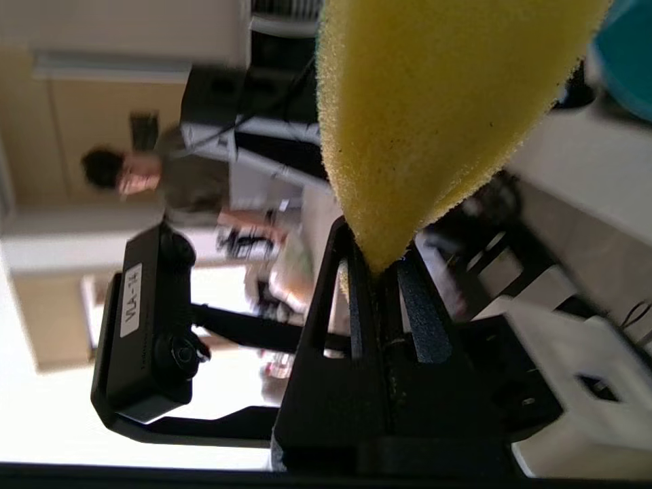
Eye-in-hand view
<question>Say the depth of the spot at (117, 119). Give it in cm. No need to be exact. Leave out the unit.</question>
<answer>312</answer>
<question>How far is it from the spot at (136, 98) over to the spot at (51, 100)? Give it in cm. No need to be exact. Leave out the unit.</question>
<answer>53</answer>
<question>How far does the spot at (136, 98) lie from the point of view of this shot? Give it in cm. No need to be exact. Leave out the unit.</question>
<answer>309</answer>
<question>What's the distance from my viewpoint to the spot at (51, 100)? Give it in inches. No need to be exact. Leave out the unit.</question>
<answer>115</answer>
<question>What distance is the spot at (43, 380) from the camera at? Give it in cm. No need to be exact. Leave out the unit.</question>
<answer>335</answer>
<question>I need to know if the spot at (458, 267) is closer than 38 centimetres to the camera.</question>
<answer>No</answer>
